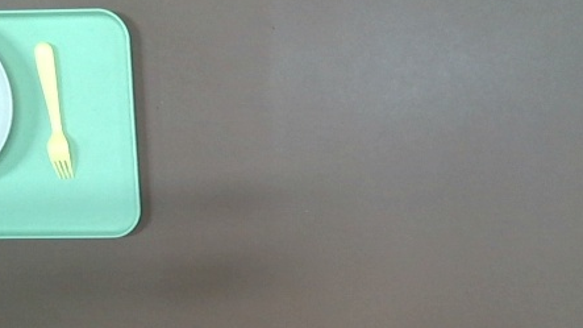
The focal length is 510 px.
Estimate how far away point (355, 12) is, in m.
0.574
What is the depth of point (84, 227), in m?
0.618
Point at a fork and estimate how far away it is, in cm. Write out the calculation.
Pixel: (45, 59)
Endpoints: (41, 42), (63, 179)
Size in pixels = √((63 - 41)² + (179 - 42)²) = 139 px
Real size ≈ 15.9 cm
Distance from the camera = focal length × real size / size in pixels = 510 × 15.9 / 139 = 58.3 cm
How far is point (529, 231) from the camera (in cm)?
61.1
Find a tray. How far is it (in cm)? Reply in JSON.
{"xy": [19, 198], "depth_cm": 61.4}
